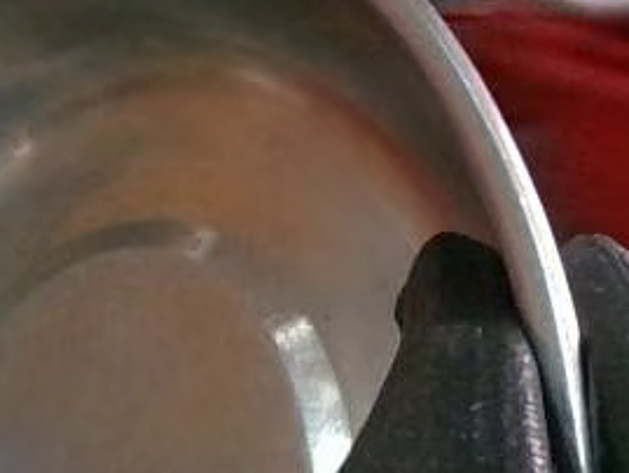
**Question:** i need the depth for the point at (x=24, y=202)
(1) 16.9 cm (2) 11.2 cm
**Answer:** (1)

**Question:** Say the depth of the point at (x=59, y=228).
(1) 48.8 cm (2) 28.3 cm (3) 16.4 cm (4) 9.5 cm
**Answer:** (3)

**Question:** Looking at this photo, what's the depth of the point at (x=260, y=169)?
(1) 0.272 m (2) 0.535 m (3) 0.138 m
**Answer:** (3)

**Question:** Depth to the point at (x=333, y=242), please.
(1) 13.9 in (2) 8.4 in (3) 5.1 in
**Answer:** (3)

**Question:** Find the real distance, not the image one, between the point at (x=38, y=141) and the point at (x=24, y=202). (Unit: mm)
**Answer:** 11 mm

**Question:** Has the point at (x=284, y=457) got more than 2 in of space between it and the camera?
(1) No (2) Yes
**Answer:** (2)

